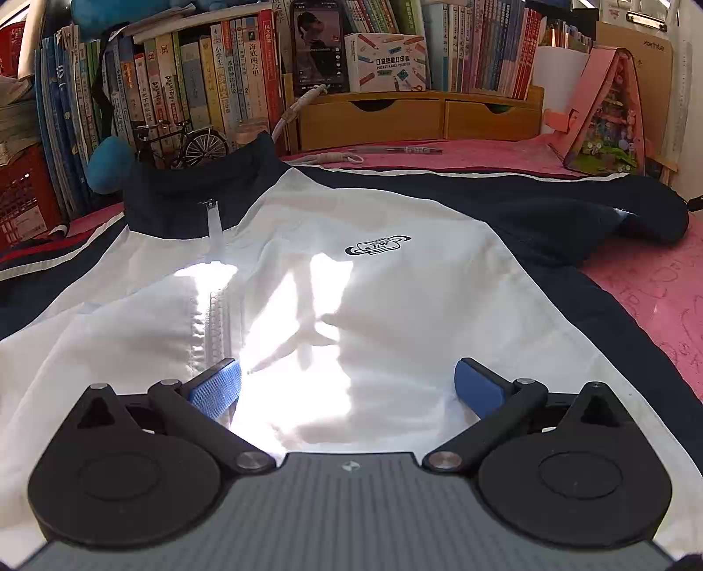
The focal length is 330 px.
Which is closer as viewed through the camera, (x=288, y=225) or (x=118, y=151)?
(x=288, y=225)

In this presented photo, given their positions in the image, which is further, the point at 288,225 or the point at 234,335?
the point at 288,225

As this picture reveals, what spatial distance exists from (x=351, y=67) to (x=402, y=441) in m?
0.476

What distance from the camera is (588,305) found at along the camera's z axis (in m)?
0.167

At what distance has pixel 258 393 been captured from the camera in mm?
133

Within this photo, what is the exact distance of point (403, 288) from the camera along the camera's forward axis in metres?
0.178

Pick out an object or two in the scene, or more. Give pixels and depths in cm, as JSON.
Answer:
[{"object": "jacket", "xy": [360, 298], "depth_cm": 17.2}]

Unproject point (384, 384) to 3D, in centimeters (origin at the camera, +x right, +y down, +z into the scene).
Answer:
(1.5, 4.3, 13.6)

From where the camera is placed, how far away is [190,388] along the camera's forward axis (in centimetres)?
9.2

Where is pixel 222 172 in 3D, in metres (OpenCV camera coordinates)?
(-0.137, -0.120, 0.321)

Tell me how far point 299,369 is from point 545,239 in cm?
20.7

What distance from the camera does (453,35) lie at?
0.407 metres

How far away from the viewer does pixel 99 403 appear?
0.068 meters

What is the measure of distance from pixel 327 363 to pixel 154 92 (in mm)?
451

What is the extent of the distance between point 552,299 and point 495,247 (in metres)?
0.056

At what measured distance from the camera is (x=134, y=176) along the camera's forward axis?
0.262 m

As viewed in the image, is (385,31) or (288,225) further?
(385,31)

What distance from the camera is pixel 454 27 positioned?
39.8 centimetres
